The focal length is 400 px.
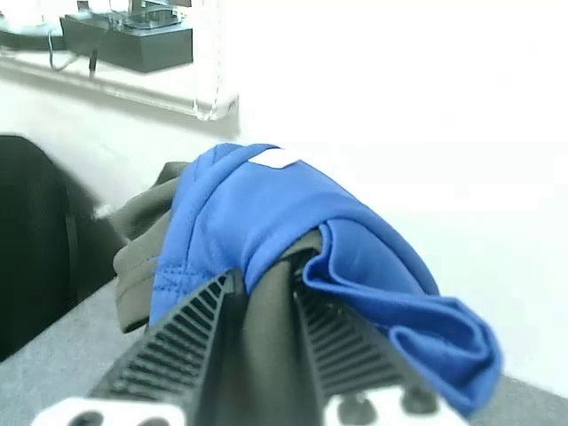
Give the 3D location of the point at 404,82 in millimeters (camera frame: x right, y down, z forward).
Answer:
(130, -129, 408)

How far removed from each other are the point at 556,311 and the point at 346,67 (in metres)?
0.349

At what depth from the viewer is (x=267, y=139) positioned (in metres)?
0.509

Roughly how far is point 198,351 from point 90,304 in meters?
0.431

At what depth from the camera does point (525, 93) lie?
14.39 inches

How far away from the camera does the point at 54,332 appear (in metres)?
0.434

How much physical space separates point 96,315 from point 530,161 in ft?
1.580

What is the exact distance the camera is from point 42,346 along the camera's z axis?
419 millimetres

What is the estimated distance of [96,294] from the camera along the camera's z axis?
0.482 meters

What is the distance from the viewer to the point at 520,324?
0.468 metres

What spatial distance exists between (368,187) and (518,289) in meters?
0.198

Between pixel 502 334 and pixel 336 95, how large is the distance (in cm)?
34.5

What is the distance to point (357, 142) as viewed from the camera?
0.458m

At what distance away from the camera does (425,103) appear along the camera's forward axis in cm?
40.8

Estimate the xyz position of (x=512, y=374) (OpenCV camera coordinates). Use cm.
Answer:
(29.4, 20.5, 50.0)

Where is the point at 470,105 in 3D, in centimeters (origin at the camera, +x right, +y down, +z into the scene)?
(18.8, -10.0, 39.0)

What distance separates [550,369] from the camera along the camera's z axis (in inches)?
18.65

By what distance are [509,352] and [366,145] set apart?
309 mm
